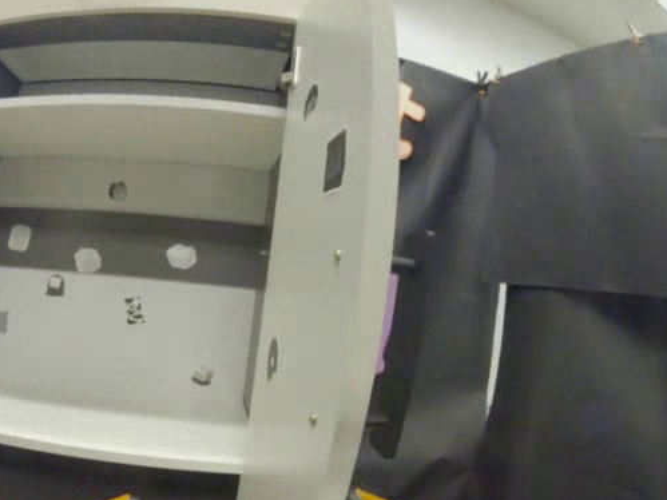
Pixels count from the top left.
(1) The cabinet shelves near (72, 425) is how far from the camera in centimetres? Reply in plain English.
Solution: About 41.5 cm.
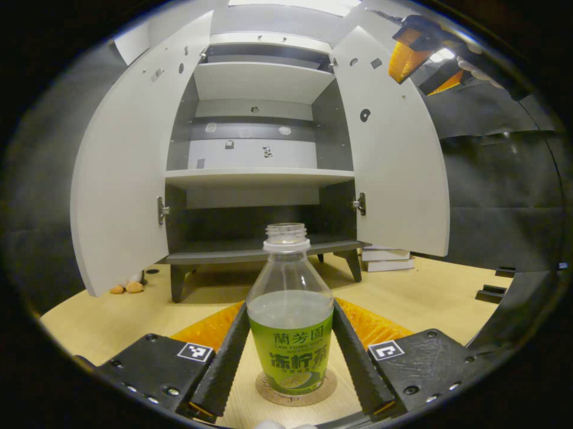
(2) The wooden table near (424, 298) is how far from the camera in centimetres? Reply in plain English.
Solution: About 32.2 cm.
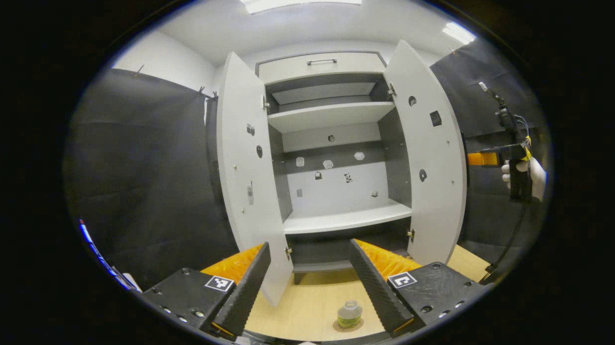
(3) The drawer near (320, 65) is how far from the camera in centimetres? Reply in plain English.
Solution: About 46.6 cm.
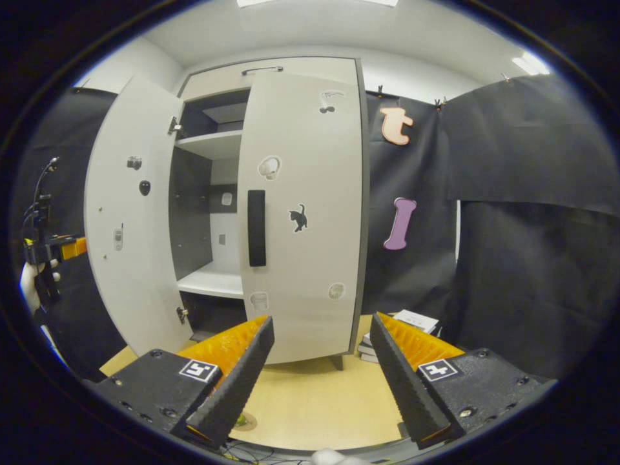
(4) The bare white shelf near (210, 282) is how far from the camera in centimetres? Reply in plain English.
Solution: About 52.5 cm.
